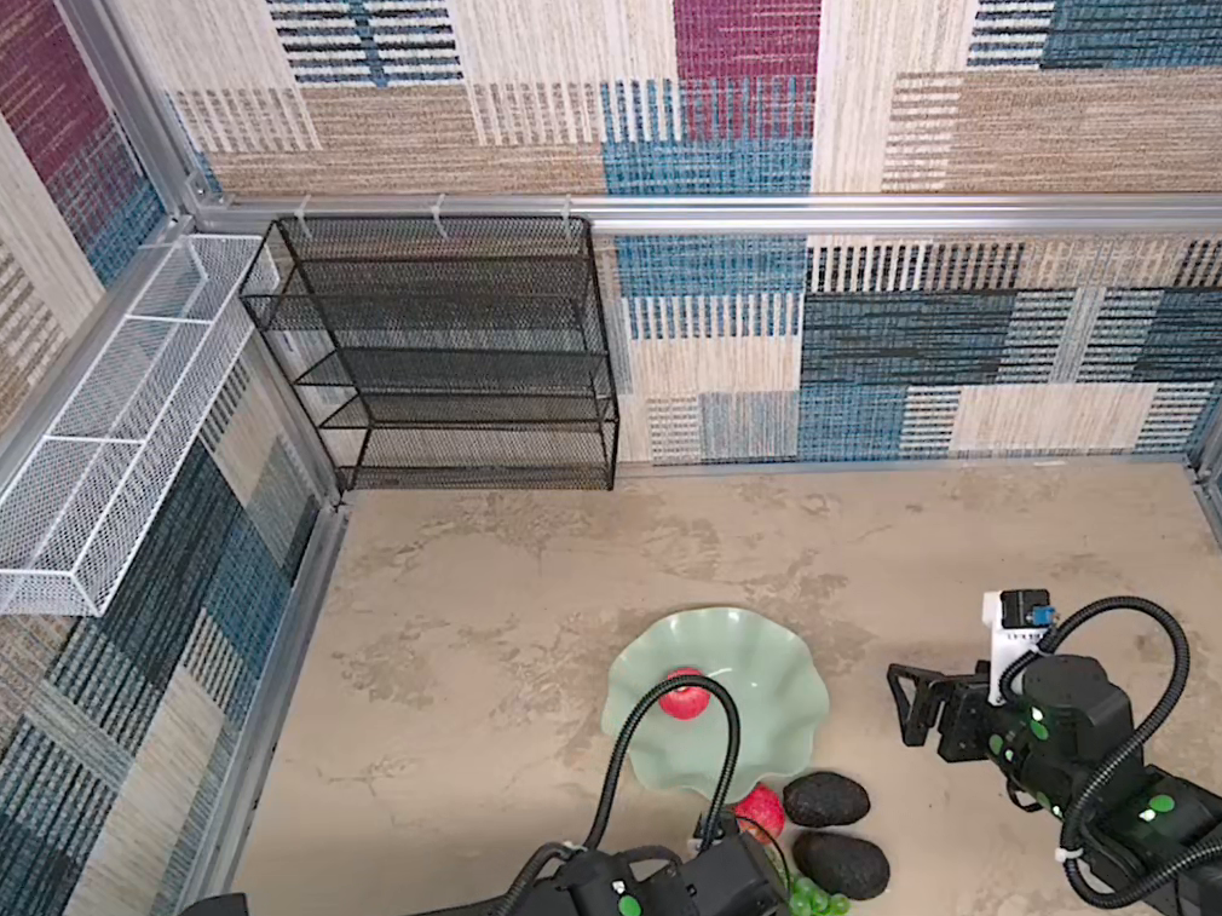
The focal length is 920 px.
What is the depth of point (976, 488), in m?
1.21
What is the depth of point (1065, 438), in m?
1.25
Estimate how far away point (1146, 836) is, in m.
0.59
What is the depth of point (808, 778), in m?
0.91
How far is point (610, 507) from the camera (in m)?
1.19
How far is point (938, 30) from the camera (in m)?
0.84
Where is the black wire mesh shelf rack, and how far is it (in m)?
(442, 351), 1.127 m
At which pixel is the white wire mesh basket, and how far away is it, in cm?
(62, 534), 71.6 cm
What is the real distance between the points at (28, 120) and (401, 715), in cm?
63.3
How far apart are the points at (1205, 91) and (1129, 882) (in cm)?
75.8
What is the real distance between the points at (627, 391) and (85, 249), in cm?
57.0
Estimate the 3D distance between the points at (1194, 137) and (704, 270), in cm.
52.4
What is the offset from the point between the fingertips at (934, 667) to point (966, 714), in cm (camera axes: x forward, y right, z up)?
-10.4, 0.3, -2.5
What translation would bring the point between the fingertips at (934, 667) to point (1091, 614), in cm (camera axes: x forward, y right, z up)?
-13.6, 9.0, 5.7
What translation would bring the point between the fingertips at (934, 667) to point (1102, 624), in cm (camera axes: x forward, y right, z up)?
-13.4, 9.9, 4.8
